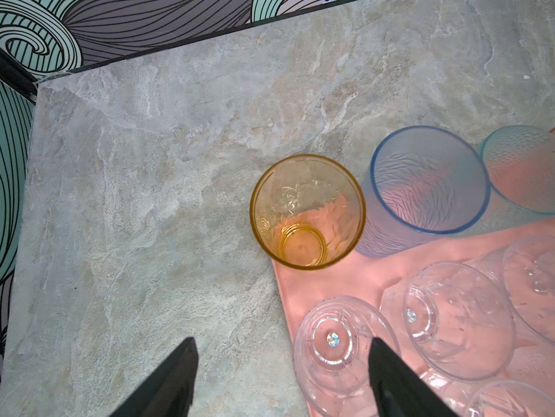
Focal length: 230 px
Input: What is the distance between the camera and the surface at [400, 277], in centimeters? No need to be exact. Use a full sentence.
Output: The estimated depth of the surface at [400, 277] from the camera is 28 cm.
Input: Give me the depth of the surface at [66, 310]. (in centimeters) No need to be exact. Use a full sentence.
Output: Looking through the camera, the surface at [66, 310] is about 31 cm away.
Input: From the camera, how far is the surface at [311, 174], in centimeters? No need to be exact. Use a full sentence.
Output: The estimated depth of the surface at [311, 174] from the camera is 18 cm.
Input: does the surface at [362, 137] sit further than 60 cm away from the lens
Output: no
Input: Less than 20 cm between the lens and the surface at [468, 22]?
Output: no
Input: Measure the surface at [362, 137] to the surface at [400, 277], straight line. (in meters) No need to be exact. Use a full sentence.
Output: The actual distance between the surface at [362, 137] and the surface at [400, 277] is close to 0.19 m.
